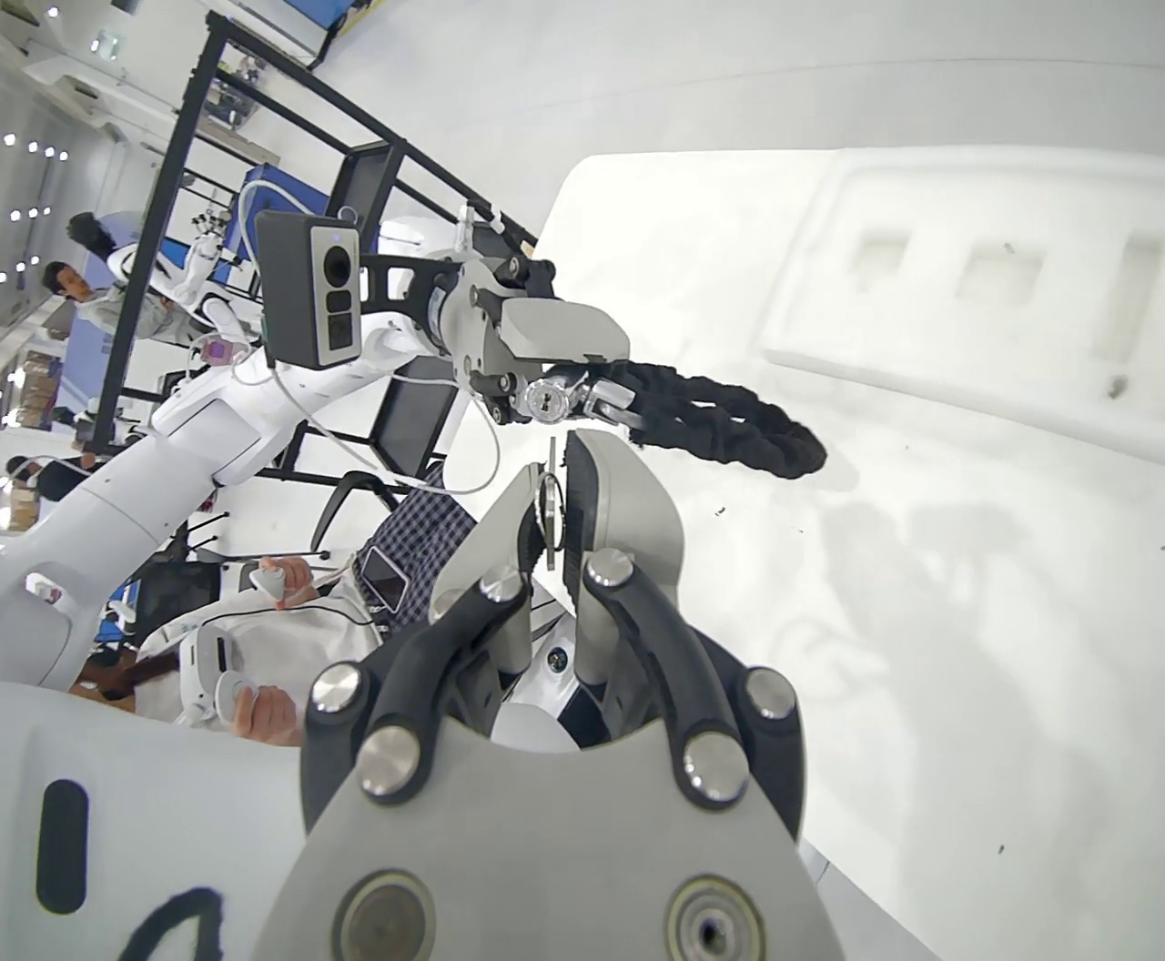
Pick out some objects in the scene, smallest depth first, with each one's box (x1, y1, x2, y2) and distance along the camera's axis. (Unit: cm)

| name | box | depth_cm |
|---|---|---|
| black metal frame | [89, 12, 491, 455] | 84.4 |
| smartphone | [361, 546, 410, 614] | 89.2 |
| black metal frame | [257, 380, 456, 497] | 101.1 |

